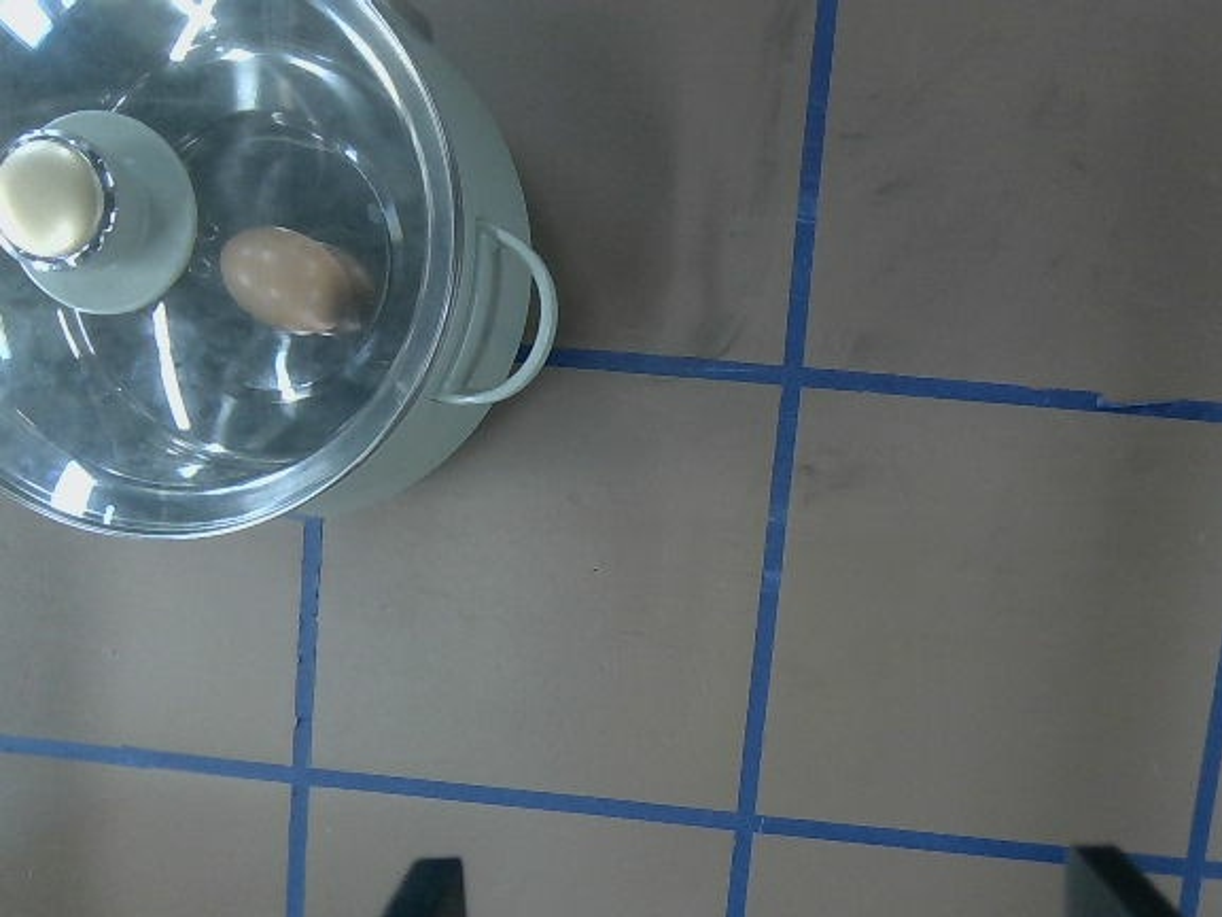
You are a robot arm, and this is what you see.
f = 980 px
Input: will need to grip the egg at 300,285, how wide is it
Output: That'd be about 4.0 cm.
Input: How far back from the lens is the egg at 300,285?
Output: The depth is 41.8 cm.
